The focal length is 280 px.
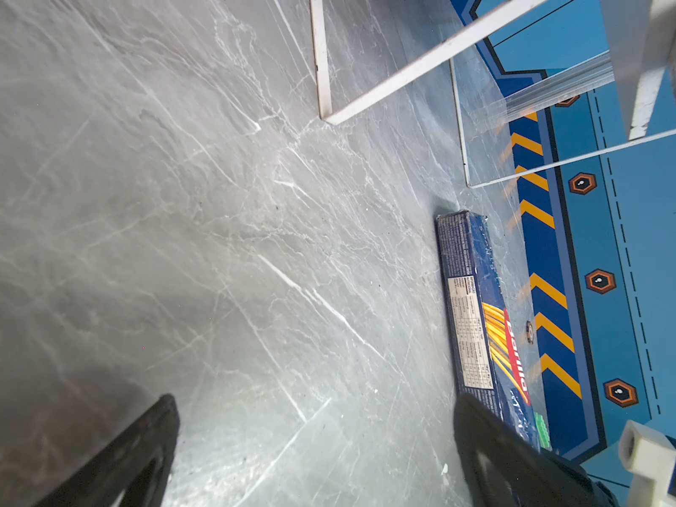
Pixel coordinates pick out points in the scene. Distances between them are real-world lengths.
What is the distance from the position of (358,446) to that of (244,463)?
0.271ft

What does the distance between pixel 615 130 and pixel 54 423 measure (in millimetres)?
903

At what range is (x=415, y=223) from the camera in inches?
10.80

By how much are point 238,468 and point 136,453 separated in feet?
0.23

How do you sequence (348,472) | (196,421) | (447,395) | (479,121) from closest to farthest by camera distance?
(196,421)
(348,472)
(447,395)
(479,121)

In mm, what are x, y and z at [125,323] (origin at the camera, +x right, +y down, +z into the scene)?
(-78, 24, 98)

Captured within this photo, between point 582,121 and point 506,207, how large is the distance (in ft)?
1.00

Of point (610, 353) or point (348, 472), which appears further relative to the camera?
point (610, 353)

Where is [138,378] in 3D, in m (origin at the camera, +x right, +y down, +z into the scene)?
(-0.073, 0.043, 0.100)

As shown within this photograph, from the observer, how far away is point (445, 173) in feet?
1.15

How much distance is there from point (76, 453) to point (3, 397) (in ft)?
0.09

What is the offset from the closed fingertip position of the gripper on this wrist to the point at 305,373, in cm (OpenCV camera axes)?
(-1.1, 1.2, 6.3)

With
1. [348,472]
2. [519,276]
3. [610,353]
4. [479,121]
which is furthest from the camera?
[610,353]

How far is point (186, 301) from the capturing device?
11.5 cm

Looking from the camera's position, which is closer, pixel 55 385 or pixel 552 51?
pixel 55 385

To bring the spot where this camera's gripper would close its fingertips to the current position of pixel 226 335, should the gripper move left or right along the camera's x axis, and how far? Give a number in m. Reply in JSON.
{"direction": "left", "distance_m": 0.043}

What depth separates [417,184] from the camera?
0.29m

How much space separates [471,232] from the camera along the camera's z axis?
28.7 cm

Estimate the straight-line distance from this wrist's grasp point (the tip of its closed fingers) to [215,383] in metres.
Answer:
0.05

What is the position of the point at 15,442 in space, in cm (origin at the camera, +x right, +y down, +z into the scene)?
(-9.3, 5.1, 7.6)

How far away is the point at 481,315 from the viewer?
27.6 cm

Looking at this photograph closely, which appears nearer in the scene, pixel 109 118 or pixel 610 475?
pixel 109 118

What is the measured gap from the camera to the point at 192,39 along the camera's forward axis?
12.9 cm

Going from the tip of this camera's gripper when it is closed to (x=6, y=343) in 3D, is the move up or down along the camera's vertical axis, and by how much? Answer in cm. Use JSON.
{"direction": "up", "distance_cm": 2.5}

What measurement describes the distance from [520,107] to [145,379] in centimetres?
89.2

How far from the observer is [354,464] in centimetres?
17.8

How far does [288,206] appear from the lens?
0.529 ft
